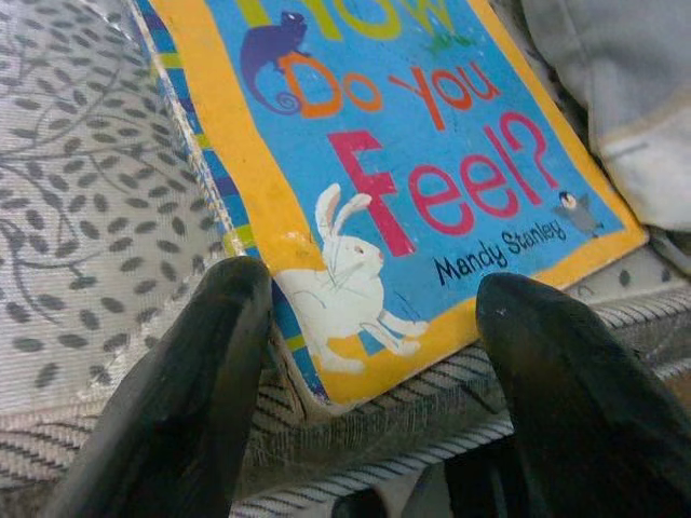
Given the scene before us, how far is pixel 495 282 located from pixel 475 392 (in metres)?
0.03

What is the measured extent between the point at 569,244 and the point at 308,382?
10.6 centimetres

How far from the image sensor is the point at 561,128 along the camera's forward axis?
0.18 metres

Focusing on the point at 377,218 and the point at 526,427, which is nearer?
the point at 526,427

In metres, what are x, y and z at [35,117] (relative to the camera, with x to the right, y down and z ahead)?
(-0.079, -0.036, 0.110)

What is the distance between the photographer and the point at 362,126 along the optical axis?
0.446ft

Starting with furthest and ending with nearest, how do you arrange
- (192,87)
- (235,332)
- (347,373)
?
(192,87)
(347,373)
(235,332)

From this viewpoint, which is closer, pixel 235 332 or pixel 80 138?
pixel 235 332

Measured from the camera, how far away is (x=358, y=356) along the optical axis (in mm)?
102

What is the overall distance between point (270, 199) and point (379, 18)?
9.7cm

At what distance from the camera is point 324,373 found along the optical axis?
0.10 meters

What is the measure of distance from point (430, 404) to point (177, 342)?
0.07 m

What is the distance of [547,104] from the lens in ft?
0.61

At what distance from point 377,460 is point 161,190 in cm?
9.0

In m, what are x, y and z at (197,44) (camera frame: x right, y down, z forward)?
(-0.044, -0.062, 0.126)

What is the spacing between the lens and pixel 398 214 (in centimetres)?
12.6

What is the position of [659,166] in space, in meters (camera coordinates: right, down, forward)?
(0.112, -0.033, 0.158)

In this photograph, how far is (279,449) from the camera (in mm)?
100

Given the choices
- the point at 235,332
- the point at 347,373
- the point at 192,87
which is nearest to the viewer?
the point at 235,332

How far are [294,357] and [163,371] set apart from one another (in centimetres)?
3.7

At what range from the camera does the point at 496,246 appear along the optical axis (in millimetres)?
135

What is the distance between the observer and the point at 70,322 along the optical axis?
0.296 ft

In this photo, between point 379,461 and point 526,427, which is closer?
point 526,427
